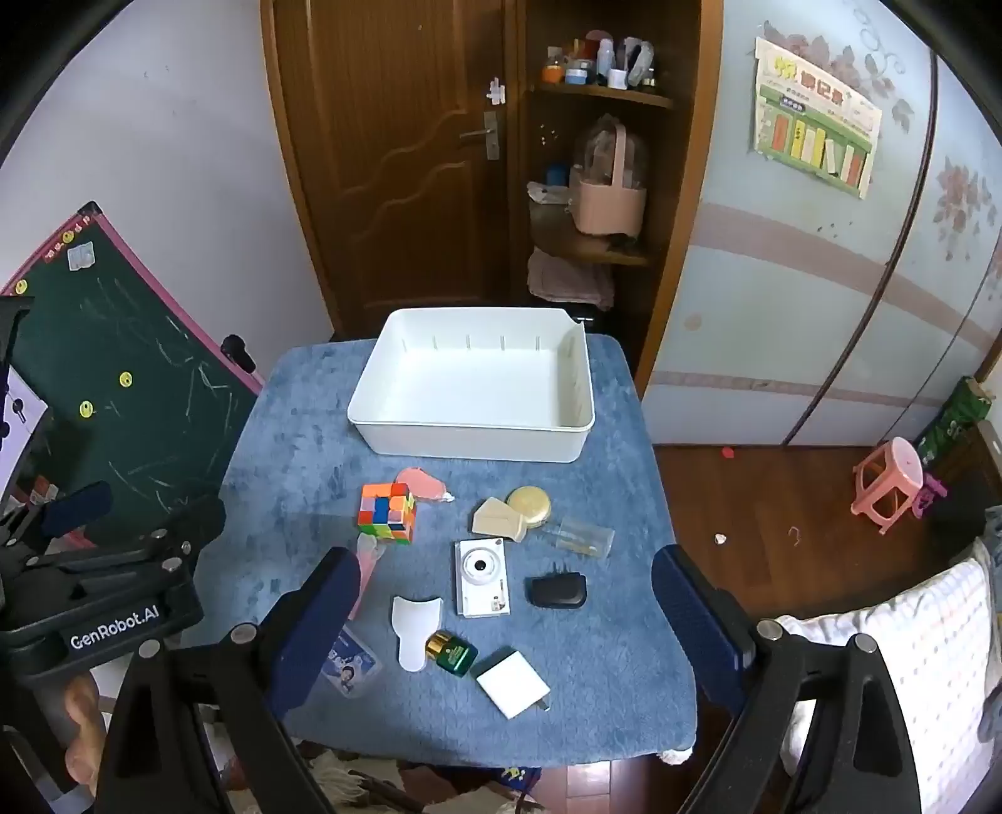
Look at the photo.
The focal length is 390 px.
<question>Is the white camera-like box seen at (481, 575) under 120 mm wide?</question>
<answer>yes</answer>
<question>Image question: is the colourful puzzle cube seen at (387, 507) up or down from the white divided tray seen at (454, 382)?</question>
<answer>down</answer>
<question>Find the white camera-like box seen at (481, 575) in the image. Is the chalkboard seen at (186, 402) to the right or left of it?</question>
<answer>left</answer>
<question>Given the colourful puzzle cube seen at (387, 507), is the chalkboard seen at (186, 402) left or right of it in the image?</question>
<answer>left</answer>
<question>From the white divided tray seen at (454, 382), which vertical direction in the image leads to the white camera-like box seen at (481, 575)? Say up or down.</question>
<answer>down</answer>
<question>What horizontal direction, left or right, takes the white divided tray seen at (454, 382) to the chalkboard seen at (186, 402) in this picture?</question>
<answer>left</answer>
